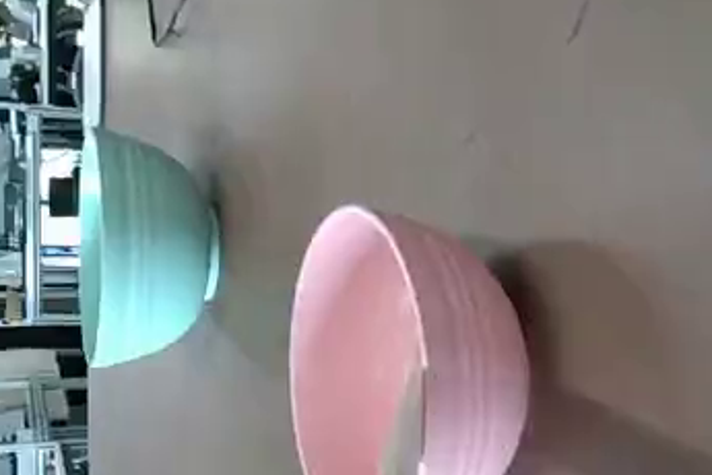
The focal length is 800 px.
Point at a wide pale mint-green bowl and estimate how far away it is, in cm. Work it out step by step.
Location: (149, 238)
Opposite edges: (150, 147), (150, 352)
Span in the image = 352 - 147 = 205 px
Real span ≈ 16.2 cm
Distance from the camera = focal length × real span / span in the image = 800 × 16.2 / 205 = 63.2 cm
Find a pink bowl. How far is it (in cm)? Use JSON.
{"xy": [351, 317], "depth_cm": 32.2}
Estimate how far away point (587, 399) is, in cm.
25.1
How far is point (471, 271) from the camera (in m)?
0.256
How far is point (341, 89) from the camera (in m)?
0.430
